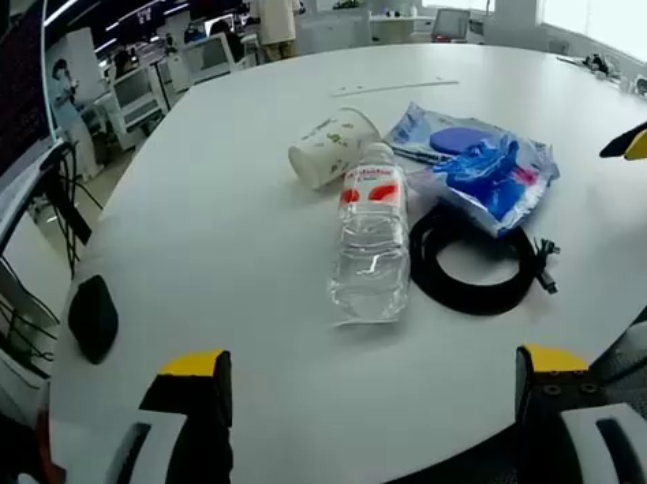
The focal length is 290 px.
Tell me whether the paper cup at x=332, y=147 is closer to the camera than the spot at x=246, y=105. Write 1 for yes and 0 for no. 1
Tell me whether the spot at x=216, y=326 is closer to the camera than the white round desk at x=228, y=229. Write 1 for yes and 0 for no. 1
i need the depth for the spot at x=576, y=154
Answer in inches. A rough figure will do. 11
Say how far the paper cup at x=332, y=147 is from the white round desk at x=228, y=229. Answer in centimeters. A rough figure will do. 13
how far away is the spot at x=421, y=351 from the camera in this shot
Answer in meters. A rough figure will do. 0.17
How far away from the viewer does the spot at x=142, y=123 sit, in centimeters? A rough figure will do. 225
